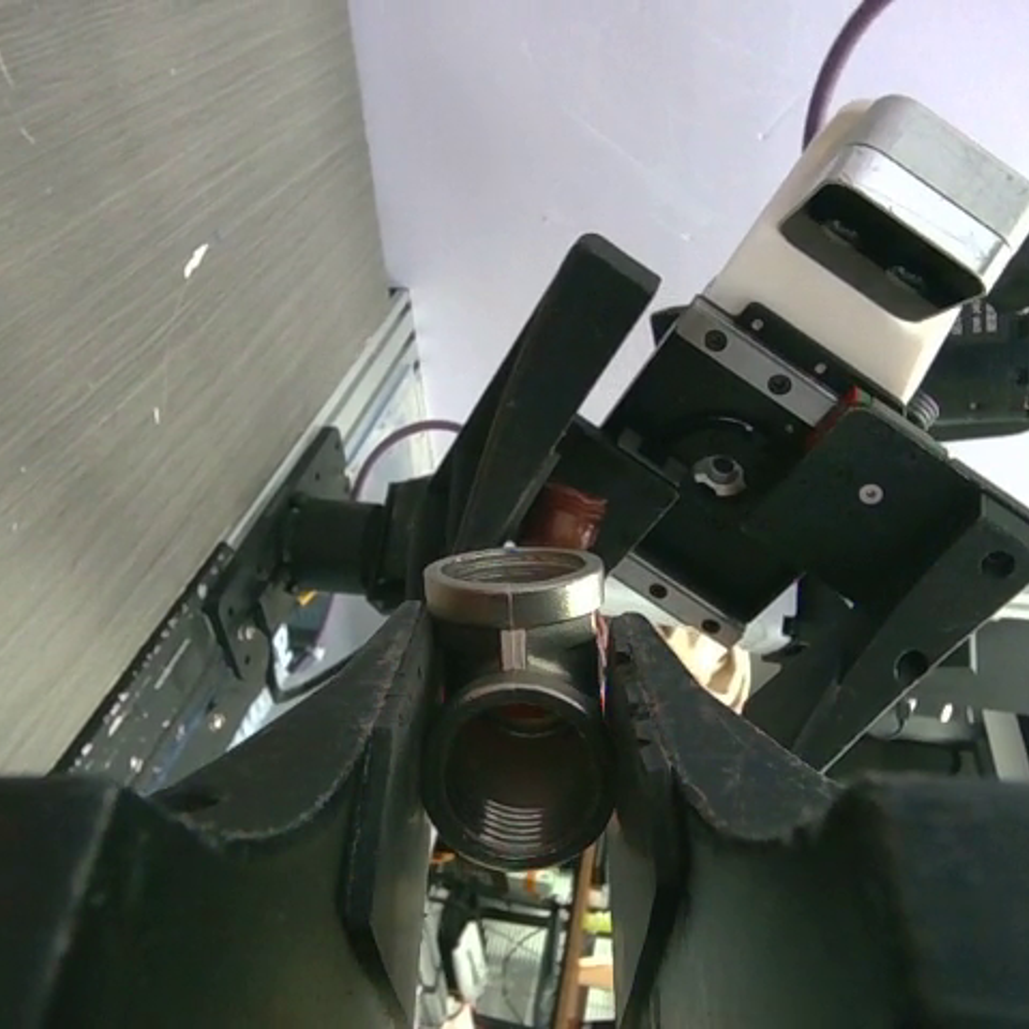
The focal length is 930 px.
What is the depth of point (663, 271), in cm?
76.5
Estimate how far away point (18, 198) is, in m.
0.366
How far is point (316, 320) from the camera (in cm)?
65.2
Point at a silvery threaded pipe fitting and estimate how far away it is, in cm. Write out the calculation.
Location: (517, 744)
Edges: (517, 549), (517, 869)
Apparent size = 869 − 549 = 320 px
Actual size ≈ 4.6 cm
Distance from the camera = focal length × actual size / apparent size = 930 × 4.6 / 320 = 13.4 cm
